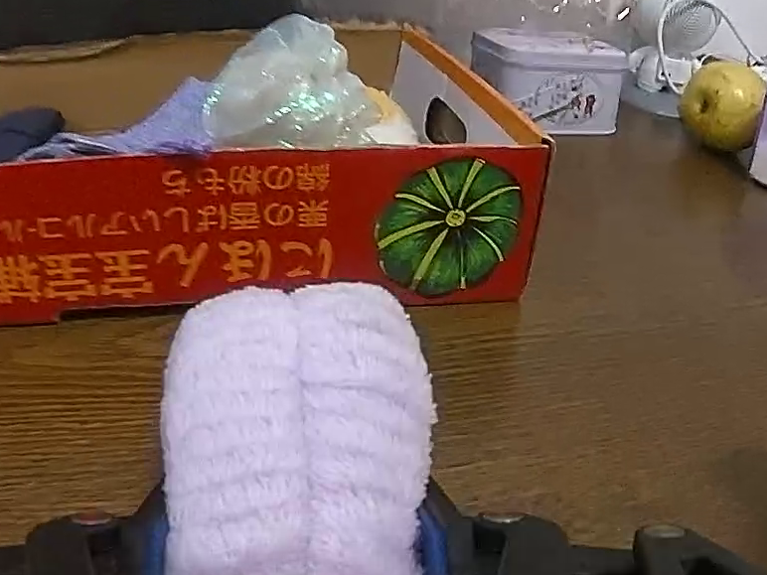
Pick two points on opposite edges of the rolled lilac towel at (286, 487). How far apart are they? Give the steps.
True size: about 4.6 cm
Opposite edges: (162, 489), (427, 486)
Size in pixels = sqrt((427 - 162)^2 + (489 - 486)^2) = 265 px
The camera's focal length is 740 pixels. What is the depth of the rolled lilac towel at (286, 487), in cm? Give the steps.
Distance from the camera = focal length * true size / size in pixels = 740 * 4.6 / 265 = 12.8 cm
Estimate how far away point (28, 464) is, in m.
0.216
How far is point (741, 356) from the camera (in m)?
0.266
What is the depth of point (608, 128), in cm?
50.0
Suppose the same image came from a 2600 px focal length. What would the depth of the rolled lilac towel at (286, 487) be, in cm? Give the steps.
Distance from the camera = focal length * true size / size in pixels = 2600 * 4.6 / 265 = 45.1 cm
